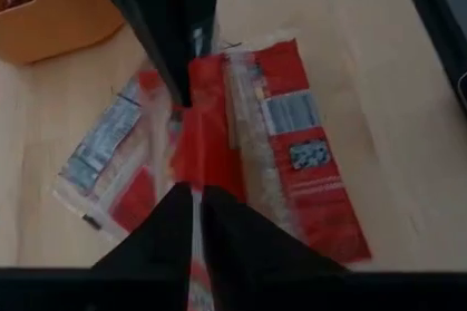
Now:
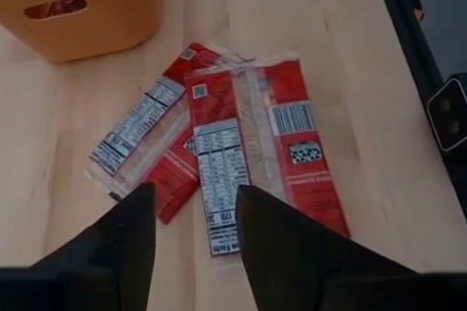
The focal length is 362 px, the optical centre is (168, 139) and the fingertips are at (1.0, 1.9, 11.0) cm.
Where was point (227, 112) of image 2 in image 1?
[213, 110]
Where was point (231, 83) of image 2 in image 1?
[216, 74]
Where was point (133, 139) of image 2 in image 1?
[106, 150]
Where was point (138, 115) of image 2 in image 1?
[111, 120]
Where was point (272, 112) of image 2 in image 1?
[266, 106]
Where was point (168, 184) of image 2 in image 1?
[148, 202]
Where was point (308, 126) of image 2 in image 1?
[310, 121]
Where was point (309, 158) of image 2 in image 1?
[314, 161]
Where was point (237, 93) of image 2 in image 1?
[224, 86]
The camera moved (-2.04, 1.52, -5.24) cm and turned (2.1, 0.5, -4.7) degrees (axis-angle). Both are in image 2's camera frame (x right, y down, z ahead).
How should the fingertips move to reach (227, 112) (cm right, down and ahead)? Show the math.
In image 1: (213, 110)
Lens distortion: small
Without the rotation = (213, 110) rotated by (-2.1, -0.5, 4.7) degrees = (211, 127)
Disparity in x = 211 - 227 = -16 px
Pixels from centre = 211 - 168 = 43 px
Depth = (focal length * move right - pixels from centre * move ahead) / disparity = (362 * (-2.04) - 43 * (-5.24)) / (-16) = (-738.48 - (-225.32)) / (-16) = -513.16 / (-16) = 32.1 cm
Right of the camera = (x - centre x) * depth / focal length = (227 - 168) * 32.1 / 362 = 5.2 cm
Down from the camera = (y - centre y) * depth / focal length = (112 - 139) * 32.1 / 362 = -2.4 cm
Offset = (right, down, depth) - fingertips = (5.2, -2.4, 32.1) - (1.0, 1.9, 11.0) = (4.2, -4.3, 21.1) cm
Between the fingers? no
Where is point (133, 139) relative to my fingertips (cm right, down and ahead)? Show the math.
In image 1: (106, 150)
Lens distortion: small
Without the rotation = (106, 150) rotated by (-2.1, -0.5, 4.7) degrees = (101, 158)
Disparity in x = 101 - 133 = -32 px
Pixels from centre = 101 - 168 = -67 px
Depth = (focal length * move right - pixels from centre * move ahead) / disparity = (362 * (-2.04) - (-67) * (-5.24)) / (-32) = (-738.48 - 351.08) / (-32) = -1089.56 / (-32) = 34.0 cm
Right of the camera = (x - centre x) * depth / focal length = (133 - 168) * 34.0 / 362 = -3.3 cm
Down from the camera = (y - centre y) * depth / focal length = (139 - 139) * 34.0 / 362 = 0.0 cm
Offset = (right, down, depth) - fingertips = (-3.3, 0.0, 34.0) - (1.0, 1.9, 11.0) = (-4.3, -1.9, 23.0) cm
Between the fingers? no
